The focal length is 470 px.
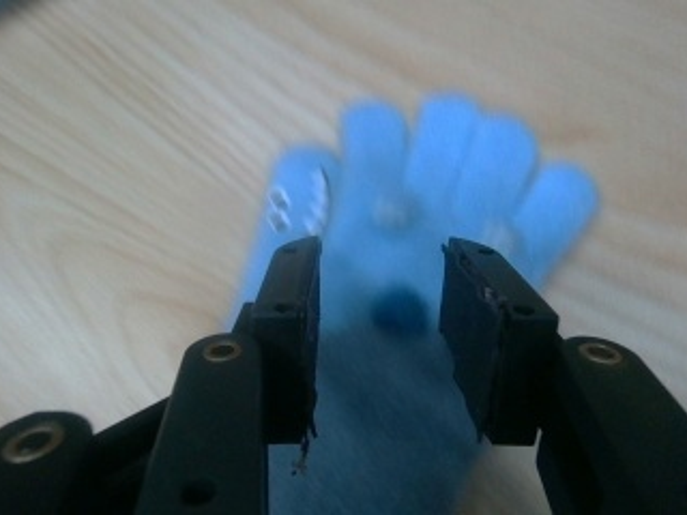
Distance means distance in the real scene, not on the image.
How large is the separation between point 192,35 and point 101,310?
0.102m

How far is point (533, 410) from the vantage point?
75 millimetres

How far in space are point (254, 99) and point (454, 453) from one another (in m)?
0.120

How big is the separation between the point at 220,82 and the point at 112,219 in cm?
5.8

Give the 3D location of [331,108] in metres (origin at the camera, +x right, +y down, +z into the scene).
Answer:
(-0.004, -0.048, 0.150)

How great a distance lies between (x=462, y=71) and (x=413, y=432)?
0.114m

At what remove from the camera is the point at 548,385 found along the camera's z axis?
72 mm

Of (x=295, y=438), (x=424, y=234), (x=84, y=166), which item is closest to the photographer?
(x=295, y=438)

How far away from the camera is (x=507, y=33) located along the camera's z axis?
160 mm

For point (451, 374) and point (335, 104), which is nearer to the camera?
point (451, 374)

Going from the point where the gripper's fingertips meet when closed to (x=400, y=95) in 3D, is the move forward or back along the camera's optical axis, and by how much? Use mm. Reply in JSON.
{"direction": "forward", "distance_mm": 39}

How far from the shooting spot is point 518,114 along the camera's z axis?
5.79 inches

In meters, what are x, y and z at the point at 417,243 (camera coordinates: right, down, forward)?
(0.019, -0.004, 0.121)

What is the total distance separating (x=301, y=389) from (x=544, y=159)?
0.326 ft

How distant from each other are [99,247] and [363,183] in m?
0.078

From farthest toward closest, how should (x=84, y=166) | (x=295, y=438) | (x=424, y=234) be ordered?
(x=84, y=166) → (x=424, y=234) → (x=295, y=438)

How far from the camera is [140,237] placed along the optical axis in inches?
5.29

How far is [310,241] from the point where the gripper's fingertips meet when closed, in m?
0.020

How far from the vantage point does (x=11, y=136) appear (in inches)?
5.89

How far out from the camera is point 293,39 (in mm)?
162

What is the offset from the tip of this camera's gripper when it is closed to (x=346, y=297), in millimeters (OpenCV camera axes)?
(-6, 4, 7)

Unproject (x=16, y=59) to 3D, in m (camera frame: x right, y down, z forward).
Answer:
(-0.116, -0.071, 0.163)

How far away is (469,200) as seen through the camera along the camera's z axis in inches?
4.95

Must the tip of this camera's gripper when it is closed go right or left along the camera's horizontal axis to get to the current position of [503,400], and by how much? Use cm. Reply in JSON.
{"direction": "right", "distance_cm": 1.9}

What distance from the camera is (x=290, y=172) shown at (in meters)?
0.132

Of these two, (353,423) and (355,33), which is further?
(355,33)
